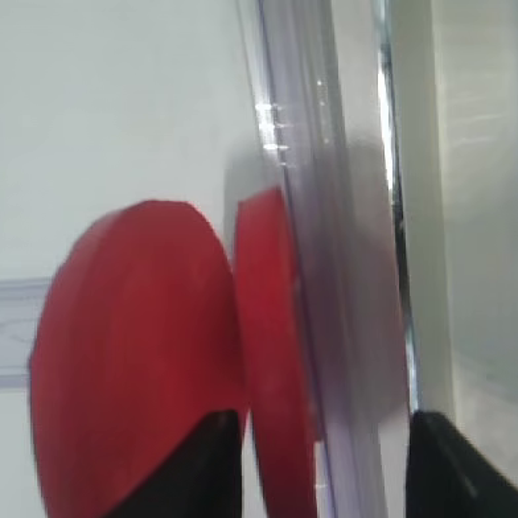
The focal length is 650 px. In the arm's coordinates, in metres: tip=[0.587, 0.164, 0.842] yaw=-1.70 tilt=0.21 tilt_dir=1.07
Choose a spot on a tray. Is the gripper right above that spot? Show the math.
Tray: at (341, 345)
Spot straight below the gripper: (324, 437)
Error right in the picture ~ -0.005 m, after correcting for the viewing angle (in raw pixels, the point is right of the landing spot)
Error up in the picture ~ -0.005 m, after correcting for the viewing angle (in raw pixels, the point is above the landing spot)
Picture right, in the arm's axes = (cos(yaw), sin(yaw)) = (cos(-1.70), sin(-1.70)) = (-0.129, -0.992)
Picture up, in the arm's axes = (-sin(yaw), cos(yaw)) = (0.992, -0.129)
Move = error right * picture right + error up * picture up = -0.005 * (-0.129, -0.992) + (-0.005) * (0.992, -0.129) = (-0.004, 0.006) m
New position = tip + move = (0.587, 0.164) + (-0.004, 0.006) = (0.583, 0.170) m
Length of the move = sqrt((-0.004)**2 + 0.006**2) = 0.007 m
Lined up (within 0.02 m)? 0.007 < 0.02, so yes
